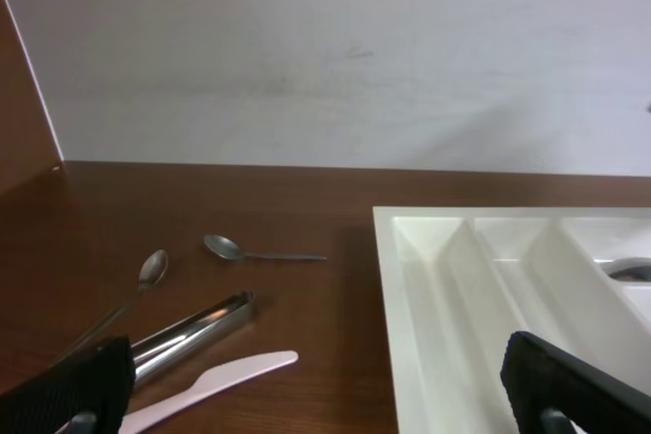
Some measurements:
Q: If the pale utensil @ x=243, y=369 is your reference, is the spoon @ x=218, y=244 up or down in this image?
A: up
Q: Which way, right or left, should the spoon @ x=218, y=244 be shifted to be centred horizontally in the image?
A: right
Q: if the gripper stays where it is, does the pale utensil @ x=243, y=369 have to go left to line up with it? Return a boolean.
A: false
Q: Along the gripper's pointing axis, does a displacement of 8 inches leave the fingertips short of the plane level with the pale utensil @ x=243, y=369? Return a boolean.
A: false
